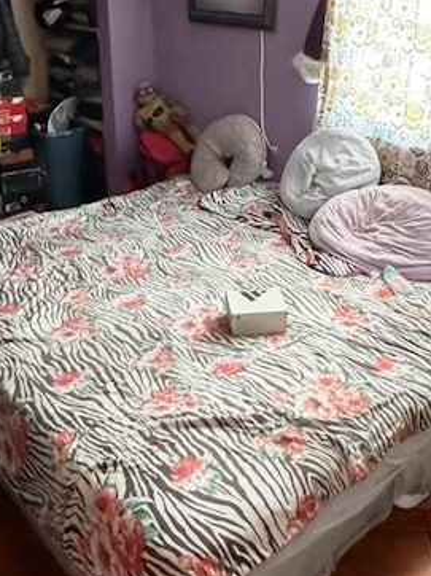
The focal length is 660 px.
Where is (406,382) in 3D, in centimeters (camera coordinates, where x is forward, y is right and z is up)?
(196, 55, -26)

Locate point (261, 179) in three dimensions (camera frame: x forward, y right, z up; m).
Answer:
(3.38, 0.24, 0.57)

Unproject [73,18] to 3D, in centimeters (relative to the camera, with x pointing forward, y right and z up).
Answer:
(382, -84, 162)

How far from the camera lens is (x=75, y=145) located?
4071 millimetres

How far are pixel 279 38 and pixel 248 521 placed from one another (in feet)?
7.76

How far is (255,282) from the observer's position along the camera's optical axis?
8.30 ft

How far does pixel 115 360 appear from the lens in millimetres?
2077

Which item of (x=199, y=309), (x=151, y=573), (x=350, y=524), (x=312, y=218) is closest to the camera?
(x=151, y=573)

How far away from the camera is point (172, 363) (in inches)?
81.2

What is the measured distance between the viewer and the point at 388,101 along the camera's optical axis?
2.72 m

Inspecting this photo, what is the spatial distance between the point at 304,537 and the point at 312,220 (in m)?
1.42

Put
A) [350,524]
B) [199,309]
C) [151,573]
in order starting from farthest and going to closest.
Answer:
[199,309]
[350,524]
[151,573]

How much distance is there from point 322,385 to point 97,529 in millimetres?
713

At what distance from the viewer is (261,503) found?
1598 millimetres

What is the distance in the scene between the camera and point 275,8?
10.1ft

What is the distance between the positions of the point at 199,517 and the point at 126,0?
3.00 meters

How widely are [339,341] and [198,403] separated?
540 millimetres

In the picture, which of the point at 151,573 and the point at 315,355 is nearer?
the point at 151,573

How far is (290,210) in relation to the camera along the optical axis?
297 cm

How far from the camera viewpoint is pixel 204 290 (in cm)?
247

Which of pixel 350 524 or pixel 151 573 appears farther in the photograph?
pixel 350 524

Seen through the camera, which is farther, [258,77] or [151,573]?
[258,77]

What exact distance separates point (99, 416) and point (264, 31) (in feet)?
7.12
